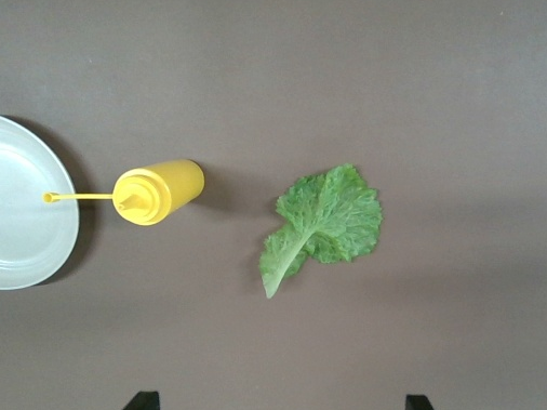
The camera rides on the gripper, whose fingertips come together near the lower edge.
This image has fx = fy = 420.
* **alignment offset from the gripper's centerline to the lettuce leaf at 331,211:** right by 3.4 cm, then up by 6.8 cm
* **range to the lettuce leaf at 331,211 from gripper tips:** 33.3 cm
